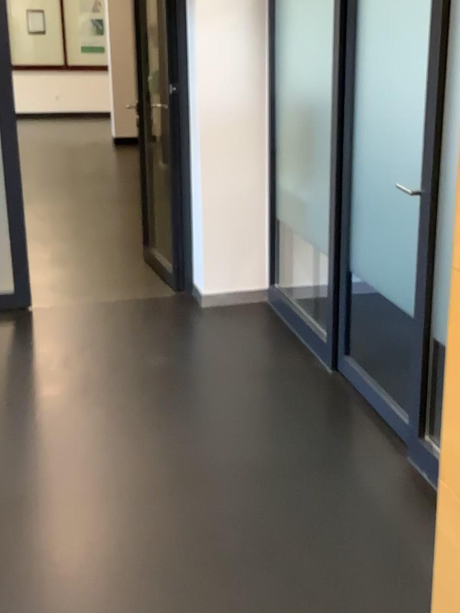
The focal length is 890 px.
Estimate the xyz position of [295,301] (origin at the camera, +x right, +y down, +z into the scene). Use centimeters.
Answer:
(36, -3, 495)

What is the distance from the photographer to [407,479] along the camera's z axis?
3171 millimetres

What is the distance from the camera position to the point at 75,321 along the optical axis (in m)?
4.88

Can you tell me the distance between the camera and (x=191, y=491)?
10.3ft

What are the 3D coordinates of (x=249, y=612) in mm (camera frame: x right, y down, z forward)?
(56, 848, 2494)

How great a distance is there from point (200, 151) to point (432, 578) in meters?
3.25

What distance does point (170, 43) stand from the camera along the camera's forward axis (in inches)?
193

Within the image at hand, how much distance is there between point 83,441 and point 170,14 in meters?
2.51

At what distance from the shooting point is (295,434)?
3.57m

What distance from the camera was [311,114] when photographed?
4894 millimetres

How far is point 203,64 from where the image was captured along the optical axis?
15.9 feet

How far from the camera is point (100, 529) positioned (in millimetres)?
2916

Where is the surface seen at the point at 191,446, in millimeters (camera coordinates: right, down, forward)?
(-147, 540, 3480)

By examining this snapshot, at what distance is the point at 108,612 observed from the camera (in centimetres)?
251
